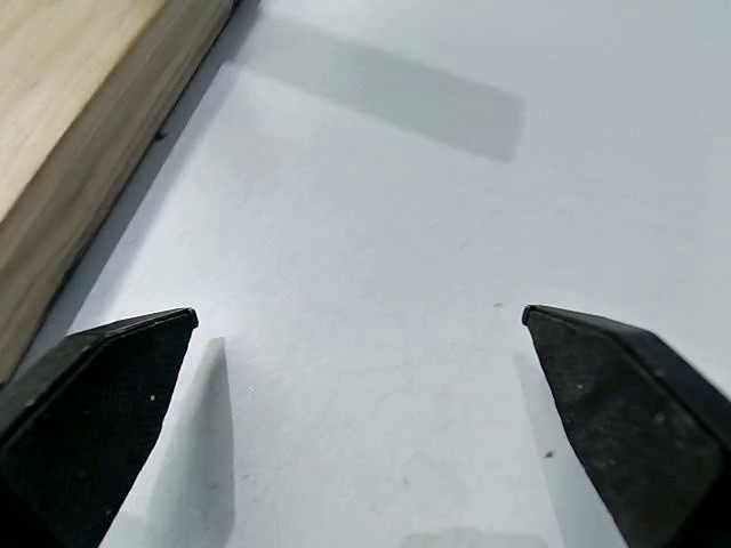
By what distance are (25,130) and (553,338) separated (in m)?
0.159

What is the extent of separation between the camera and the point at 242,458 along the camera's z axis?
102 millimetres

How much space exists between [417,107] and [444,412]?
12.6 centimetres

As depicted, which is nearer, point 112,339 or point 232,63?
point 112,339

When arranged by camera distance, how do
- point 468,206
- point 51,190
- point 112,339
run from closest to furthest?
point 112,339 → point 51,190 → point 468,206

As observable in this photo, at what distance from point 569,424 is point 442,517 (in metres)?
0.048

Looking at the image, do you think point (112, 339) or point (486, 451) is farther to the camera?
point (486, 451)

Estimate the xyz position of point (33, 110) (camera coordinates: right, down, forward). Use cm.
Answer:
(-10.1, -5.7, 10.4)

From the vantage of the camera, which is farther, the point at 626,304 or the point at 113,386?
the point at 626,304

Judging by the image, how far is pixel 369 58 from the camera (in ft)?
0.520

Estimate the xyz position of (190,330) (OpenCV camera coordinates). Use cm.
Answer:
(-4.6, 0.9, 9.3)

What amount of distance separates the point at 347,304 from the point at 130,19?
12.7 centimetres

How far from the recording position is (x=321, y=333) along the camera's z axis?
11.6 cm

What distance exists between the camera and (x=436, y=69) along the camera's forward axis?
0.159 metres

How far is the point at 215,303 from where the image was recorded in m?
0.118

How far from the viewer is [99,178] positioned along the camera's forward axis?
121 mm

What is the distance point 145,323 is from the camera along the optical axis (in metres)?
0.078

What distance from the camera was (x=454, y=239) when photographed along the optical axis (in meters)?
0.131

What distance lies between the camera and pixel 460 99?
0.154 m

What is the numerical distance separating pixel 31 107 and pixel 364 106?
11.5 centimetres

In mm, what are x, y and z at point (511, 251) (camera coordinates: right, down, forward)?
(57, -17, 134)

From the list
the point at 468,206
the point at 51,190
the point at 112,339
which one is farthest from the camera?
the point at 468,206

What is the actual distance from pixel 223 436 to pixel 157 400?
28 millimetres
